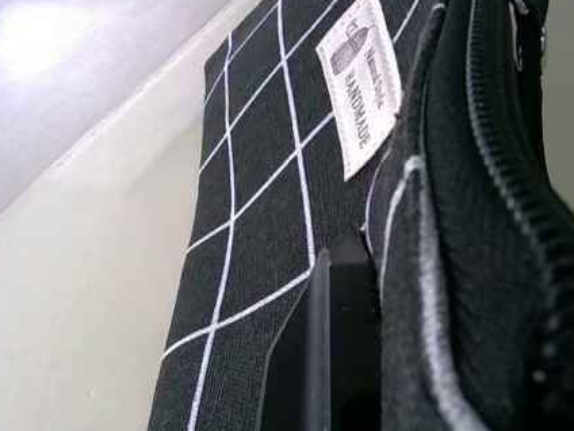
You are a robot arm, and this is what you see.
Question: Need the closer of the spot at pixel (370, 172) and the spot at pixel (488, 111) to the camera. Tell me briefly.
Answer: The spot at pixel (488, 111) is nearer.

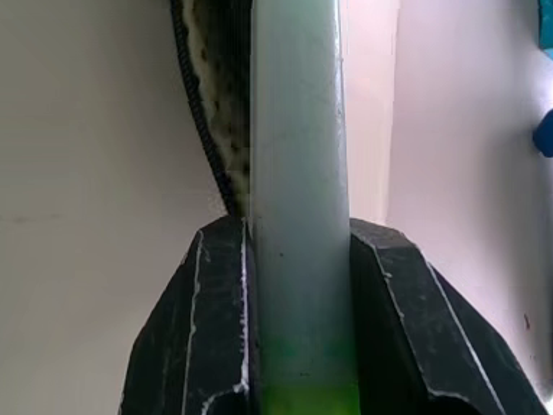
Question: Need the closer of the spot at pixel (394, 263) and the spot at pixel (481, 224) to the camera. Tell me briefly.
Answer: The spot at pixel (394, 263) is nearer.

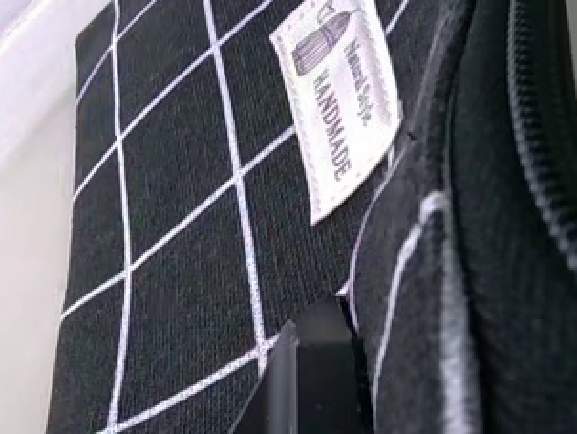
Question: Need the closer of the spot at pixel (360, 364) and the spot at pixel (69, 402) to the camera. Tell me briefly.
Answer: The spot at pixel (360, 364) is nearer.

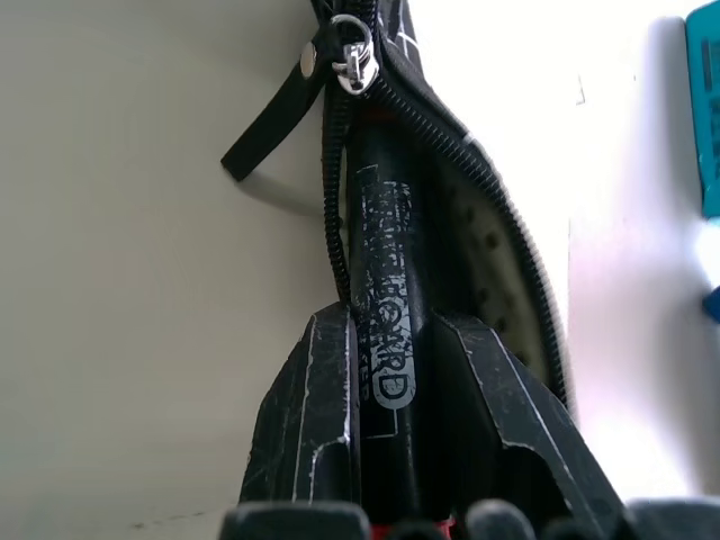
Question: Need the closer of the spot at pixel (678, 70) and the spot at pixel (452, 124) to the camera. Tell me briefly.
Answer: The spot at pixel (452, 124) is nearer.

